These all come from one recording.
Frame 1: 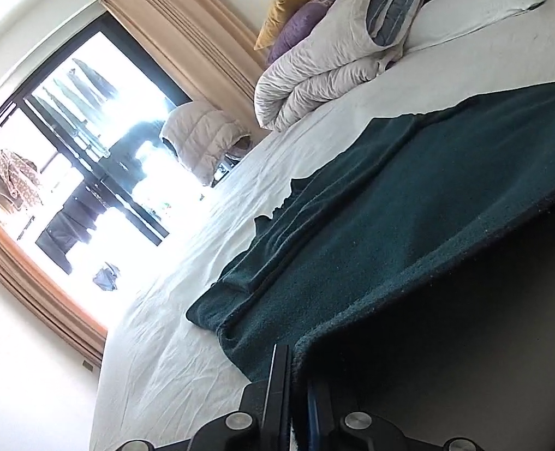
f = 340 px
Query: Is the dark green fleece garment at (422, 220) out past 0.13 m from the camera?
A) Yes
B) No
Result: A) Yes
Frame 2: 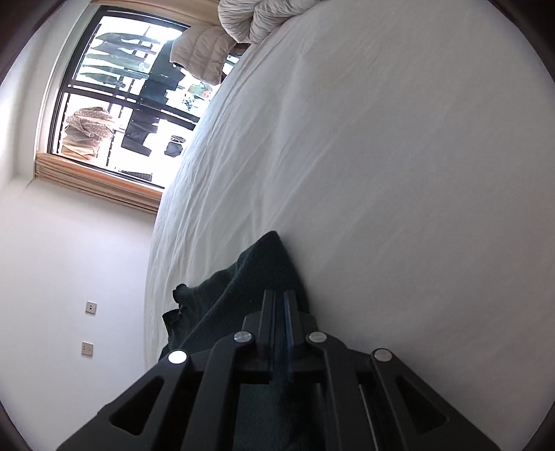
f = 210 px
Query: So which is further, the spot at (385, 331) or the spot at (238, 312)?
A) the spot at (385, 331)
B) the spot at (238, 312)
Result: B) the spot at (238, 312)
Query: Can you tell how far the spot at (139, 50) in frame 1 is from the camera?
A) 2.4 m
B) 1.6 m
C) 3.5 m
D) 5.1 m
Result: A) 2.4 m
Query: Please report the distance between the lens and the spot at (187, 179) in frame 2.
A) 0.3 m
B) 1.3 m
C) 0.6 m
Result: C) 0.6 m
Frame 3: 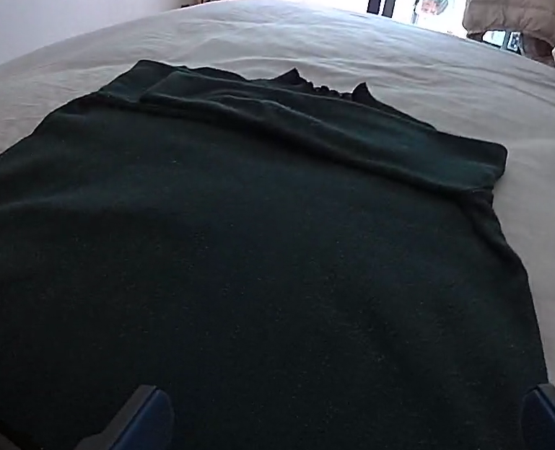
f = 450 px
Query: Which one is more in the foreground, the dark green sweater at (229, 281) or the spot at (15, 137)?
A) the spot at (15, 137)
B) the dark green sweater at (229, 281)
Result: B) the dark green sweater at (229, 281)
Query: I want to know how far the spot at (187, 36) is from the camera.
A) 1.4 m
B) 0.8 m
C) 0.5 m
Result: B) 0.8 m
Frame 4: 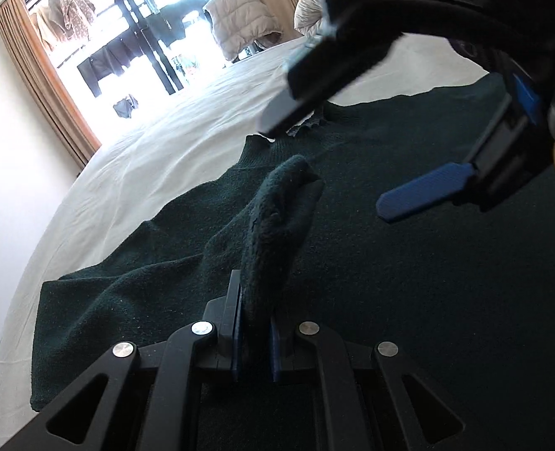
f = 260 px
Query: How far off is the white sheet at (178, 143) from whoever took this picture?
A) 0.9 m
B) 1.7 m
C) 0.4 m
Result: C) 0.4 m
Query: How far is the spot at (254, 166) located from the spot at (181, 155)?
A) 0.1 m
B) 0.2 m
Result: B) 0.2 m
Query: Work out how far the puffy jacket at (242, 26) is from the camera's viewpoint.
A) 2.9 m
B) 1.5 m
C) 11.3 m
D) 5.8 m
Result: B) 1.5 m
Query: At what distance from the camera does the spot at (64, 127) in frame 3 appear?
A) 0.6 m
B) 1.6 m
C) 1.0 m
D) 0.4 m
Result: D) 0.4 m
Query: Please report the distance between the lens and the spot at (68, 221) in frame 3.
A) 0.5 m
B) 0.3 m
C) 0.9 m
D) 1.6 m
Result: B) 0.3 m
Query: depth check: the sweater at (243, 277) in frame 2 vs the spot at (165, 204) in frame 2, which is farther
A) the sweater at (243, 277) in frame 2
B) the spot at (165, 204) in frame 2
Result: B) the spot at (165, 204) in frame 2
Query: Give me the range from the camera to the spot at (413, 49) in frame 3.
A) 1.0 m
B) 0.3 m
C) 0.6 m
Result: A) 1.0 m
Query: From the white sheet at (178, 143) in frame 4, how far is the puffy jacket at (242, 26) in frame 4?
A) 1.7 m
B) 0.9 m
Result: A) 1.7 m
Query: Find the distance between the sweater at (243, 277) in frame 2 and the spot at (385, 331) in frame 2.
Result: 0.1 m
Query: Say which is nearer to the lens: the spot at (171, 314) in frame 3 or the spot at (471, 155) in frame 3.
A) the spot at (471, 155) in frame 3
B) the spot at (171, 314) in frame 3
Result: B) the spot at (171, 314) in frame 3
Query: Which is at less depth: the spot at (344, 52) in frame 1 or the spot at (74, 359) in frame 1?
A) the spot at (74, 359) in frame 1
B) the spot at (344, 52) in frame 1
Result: B) the spot at (344, 52) in frame 1
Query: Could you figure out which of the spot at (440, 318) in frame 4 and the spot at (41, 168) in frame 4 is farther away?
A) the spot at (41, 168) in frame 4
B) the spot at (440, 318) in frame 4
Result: A) the spot at (41, 168) in frame 4
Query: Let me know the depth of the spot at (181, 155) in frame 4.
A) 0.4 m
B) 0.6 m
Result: A) 0.4 m
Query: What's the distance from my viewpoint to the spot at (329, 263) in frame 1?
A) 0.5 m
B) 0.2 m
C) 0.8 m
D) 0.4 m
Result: D) 0.4 m
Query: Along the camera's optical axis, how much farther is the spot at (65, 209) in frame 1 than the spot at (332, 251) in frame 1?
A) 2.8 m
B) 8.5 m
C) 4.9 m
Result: A) 2.8 m
